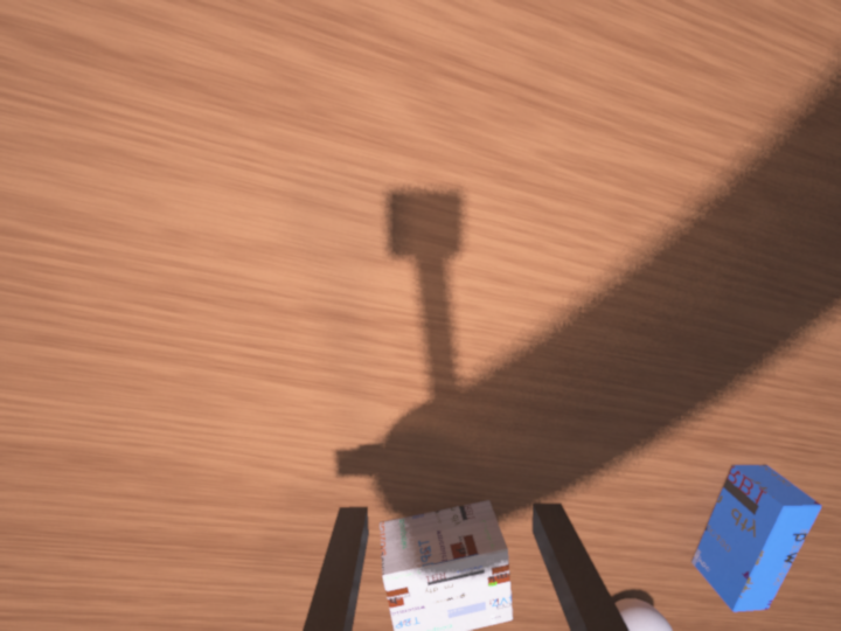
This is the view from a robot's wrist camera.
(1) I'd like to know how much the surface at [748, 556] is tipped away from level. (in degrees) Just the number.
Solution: 90
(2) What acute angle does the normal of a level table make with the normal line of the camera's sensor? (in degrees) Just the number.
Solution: 21
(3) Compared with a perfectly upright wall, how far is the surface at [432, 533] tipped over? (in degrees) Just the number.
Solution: 0
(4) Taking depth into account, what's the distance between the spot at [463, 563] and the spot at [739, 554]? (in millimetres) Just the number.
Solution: 181
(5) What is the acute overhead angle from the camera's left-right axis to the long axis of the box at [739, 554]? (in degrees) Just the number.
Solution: 84
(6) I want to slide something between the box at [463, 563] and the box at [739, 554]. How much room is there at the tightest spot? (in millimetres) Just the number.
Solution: 145
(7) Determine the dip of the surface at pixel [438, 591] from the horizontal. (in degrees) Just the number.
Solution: 0
